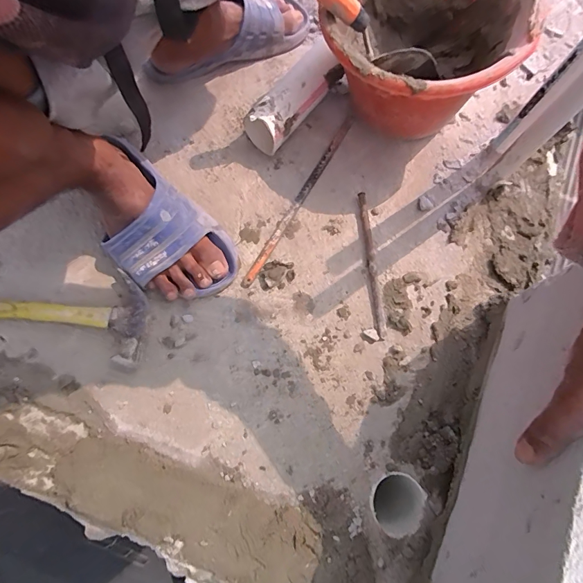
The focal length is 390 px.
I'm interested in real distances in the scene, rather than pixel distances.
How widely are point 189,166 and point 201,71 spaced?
16.1cm

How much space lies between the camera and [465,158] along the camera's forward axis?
22.35 inches

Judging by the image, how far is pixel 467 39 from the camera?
20.82 inches

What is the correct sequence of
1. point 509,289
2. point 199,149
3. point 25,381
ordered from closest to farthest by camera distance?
point 25,381, point 509,289, point 199,149

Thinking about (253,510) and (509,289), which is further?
(509,289)

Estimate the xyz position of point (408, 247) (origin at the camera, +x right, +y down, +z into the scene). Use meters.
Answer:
(0.156, -0.059, 0.517)

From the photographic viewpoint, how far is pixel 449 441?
421mm

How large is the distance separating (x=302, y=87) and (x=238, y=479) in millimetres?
505

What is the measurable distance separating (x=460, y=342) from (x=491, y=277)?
106mm

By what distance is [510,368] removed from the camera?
1.253 ft

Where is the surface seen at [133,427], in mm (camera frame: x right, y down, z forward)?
(-178, 154, 437)

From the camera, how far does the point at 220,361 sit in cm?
46.6

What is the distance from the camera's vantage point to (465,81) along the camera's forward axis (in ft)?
1.336

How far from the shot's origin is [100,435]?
430 mm

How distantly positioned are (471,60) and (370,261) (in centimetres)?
32.3

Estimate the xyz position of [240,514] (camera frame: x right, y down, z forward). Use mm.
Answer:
(-53, 230, 399)

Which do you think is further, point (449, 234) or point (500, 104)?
point (500, 104)

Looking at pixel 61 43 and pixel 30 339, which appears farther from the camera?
pixel 30 339

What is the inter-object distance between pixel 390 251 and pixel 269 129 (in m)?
0.229

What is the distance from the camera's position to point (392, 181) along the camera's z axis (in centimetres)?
55.4

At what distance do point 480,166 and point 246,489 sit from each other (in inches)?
20.71

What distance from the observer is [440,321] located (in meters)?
0.482

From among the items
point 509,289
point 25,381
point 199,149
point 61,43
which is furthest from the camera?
point 199,149
